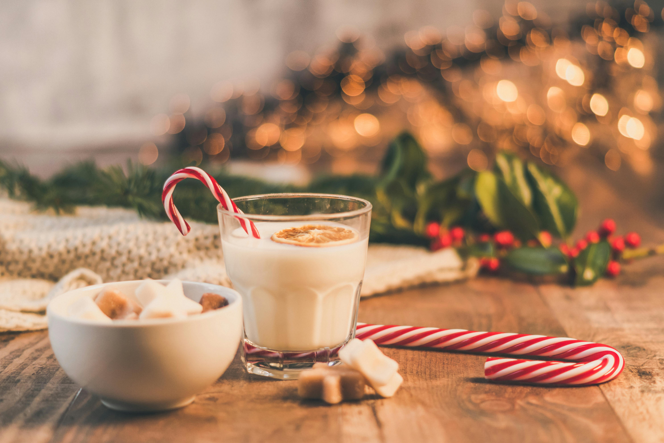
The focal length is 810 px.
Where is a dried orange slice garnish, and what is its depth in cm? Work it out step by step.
Position in the image: (315, 236)
Edge pixels: (271, 237), (357, 235)
Size in the image = √((357 − 271)² + (237 − 235)²) = 86 px
Actual size ≈ 4.5 cm
Distance = focal length × actual size ÷ size in the image = 810 × 4.5 ÷ 86 = 42.4 cm
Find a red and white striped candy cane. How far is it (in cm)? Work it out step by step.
Position in the image: (510, 345)
Edge pixels: (357, 329), (622, 368)
Size in the image = √((622 − 357)² + (368 − 329)²) = 268 px
Actual size ≈ 14.9 cm
Distance = focal length × actual size ÷ size in the image = 810 × 14.9 ÷ 268 = 45.0 cm
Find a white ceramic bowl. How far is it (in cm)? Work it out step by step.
Position in the image: (146, 349)
Edge pixels: (56, 353), (239, 343)
Size in the image = √((239 − 56)² + (353 − 343)²) = 183 px
Actual size ≈ 8.5 cm
Distance = focal length × actual size ÷ size in the image = 810 × 8.5 ÷ 183 = 37.6 cm
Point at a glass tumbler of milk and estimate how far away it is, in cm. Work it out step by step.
Position in the image: (297, 277)
Edge pixels: (287, 378), (303, 194)
Size in the image = √((303 − 287)² + (378 − 194)²) = 185 px
Actual size ≈ 9.8 cm
Distance = focal length × actual size ÷ size in the image = 810 × 9.8 ÷ 185 = 42.9 cm
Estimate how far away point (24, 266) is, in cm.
55.1
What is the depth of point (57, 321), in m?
0.38
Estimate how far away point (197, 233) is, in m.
0.56
